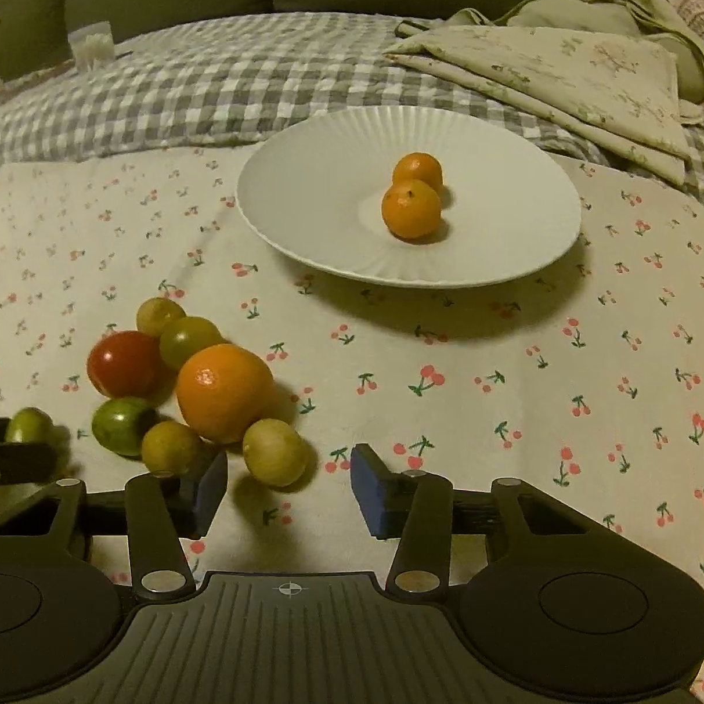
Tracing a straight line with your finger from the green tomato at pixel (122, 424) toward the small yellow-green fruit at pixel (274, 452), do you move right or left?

right

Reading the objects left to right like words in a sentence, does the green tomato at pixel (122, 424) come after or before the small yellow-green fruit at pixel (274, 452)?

before

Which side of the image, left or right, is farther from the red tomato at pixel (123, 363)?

right

